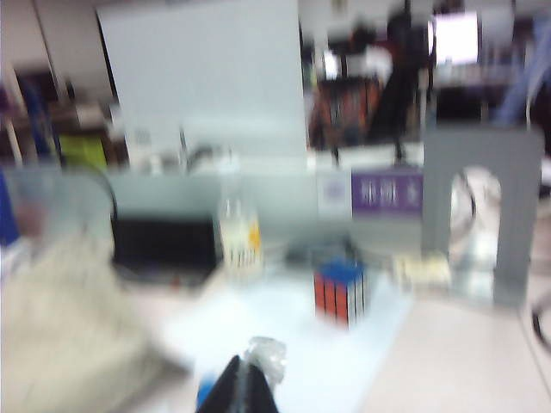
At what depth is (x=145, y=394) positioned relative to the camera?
45.7 centimetres

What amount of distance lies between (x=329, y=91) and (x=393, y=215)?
254.7 cm

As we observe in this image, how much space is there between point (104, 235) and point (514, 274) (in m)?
0.807

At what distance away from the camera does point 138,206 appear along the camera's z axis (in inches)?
32.62

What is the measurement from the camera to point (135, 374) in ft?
1.546

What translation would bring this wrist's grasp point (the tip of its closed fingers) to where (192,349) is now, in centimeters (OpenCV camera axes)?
(-10.8, 15.5, 42.7)

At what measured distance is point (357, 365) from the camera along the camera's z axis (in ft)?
1.549

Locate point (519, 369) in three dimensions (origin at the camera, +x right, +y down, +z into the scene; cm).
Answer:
(27.1, 18.6, 44.4)

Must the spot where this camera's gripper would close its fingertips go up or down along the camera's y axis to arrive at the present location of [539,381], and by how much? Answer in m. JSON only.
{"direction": "down", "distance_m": 0.155}

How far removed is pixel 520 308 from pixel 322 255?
0.980 ft

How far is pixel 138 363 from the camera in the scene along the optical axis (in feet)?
1.588

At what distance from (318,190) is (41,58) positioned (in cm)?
440.0

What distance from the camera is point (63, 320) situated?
1.862 ft

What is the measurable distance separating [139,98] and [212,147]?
0.826 feet

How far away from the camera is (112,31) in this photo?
95.2cm

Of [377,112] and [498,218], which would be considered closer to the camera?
[498,218]

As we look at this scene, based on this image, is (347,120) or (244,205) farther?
(347,120)

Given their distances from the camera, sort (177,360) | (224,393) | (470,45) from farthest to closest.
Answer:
(470,45) → (177,360) → (224,393)

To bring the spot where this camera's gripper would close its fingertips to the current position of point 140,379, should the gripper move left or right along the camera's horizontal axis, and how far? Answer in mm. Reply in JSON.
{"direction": "left", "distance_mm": 157}

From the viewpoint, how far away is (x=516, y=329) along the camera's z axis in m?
0.504

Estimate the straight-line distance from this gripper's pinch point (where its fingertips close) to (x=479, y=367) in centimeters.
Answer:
45.3

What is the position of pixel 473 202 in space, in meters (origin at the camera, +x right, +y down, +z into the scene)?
(0.420, -0.006, 0.859)

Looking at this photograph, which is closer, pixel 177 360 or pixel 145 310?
pixel 177 360

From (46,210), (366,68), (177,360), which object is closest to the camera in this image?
(177,360)

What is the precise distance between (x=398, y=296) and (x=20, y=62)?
4529 millimetres

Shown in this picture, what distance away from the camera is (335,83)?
299.8cm

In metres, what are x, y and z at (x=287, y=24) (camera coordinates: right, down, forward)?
(0.014, -0.336, 0.729)
